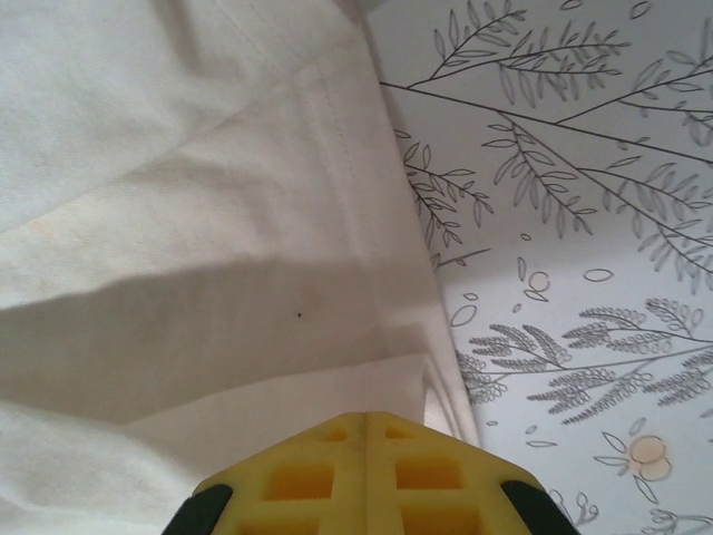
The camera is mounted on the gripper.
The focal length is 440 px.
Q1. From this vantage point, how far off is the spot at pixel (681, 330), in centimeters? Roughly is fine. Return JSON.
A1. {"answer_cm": 13}

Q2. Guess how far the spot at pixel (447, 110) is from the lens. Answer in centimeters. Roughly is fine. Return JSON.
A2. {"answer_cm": 11}

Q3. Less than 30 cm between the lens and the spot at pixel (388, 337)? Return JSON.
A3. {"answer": true}

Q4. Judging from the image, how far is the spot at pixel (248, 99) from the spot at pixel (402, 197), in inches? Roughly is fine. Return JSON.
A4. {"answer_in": 2}

